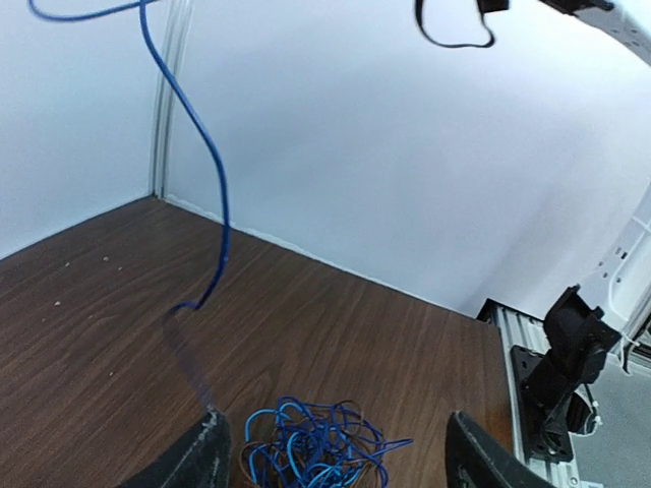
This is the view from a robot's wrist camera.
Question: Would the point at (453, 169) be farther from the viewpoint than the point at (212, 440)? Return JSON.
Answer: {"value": true}

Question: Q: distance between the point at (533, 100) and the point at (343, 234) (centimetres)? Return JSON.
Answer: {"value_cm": 38.9}

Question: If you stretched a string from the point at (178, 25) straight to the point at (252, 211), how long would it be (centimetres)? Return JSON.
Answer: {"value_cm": 40.9}

